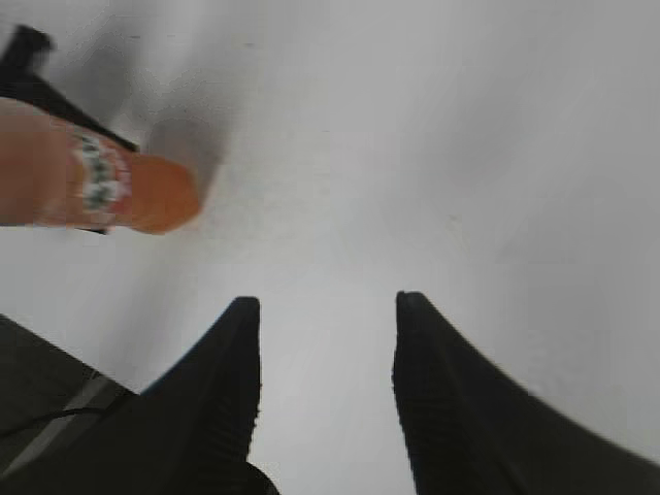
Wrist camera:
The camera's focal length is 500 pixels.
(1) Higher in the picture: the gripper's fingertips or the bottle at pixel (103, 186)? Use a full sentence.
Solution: The bottle at pixel (103, 186) is higher in the picture.
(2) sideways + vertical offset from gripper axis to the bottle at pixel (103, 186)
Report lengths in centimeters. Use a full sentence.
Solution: The sideways and vertical offset from the gripper's axis to the bottle at pixel (103, 186) is 12.5 cm to the left and 2.5 cm down.
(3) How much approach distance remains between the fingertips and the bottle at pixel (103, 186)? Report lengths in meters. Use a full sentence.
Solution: The forward offset of the bottle at pixel (103, 186) from the gripper's fingertips along the approach axis is 0.179 m.
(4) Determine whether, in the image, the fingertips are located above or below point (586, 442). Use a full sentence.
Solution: The fingertips appear above point (586, 442) in the image.
